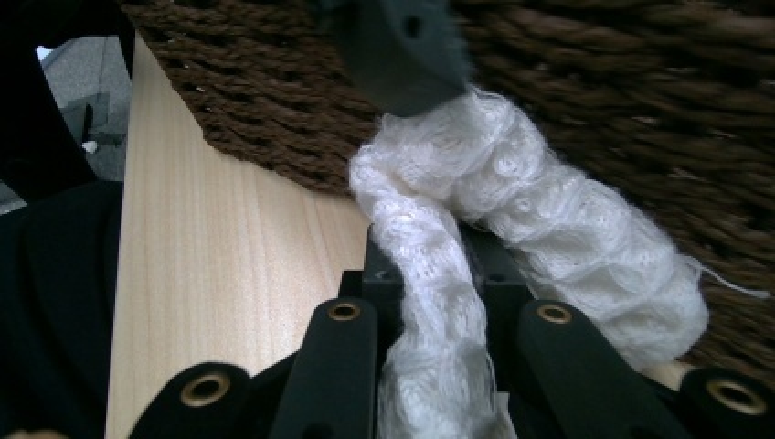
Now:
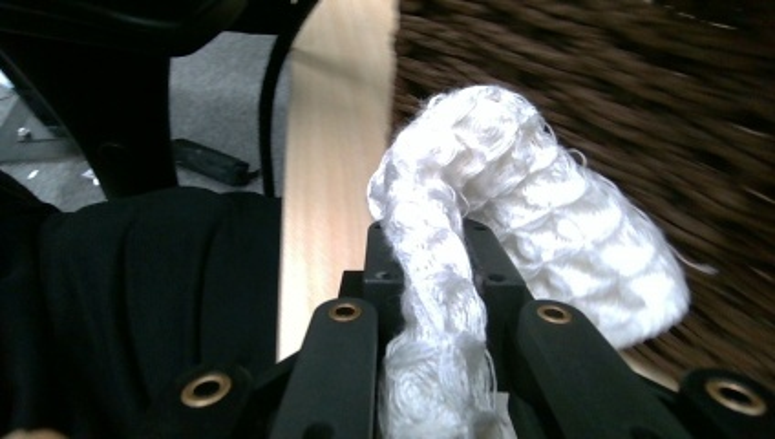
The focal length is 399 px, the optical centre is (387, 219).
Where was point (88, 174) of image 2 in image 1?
hidden
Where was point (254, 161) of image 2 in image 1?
hidden
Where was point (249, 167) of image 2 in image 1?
hidden
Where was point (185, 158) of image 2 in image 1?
hidden
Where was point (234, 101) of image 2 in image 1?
hidden
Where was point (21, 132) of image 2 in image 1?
out of view
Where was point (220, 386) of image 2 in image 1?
on the gripper
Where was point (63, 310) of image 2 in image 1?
out of view
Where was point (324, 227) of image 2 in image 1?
[161, 181]
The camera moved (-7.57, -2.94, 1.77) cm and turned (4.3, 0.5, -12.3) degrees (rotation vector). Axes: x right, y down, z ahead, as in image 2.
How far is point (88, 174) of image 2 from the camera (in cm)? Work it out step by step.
In image 1: hidden, so can't triangulate
Depth by eye ~ 95.9 cm
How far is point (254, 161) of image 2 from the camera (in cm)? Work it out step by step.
In image 1: hidden, so can't triangulate
Depth by eye ~ 102.2 cm
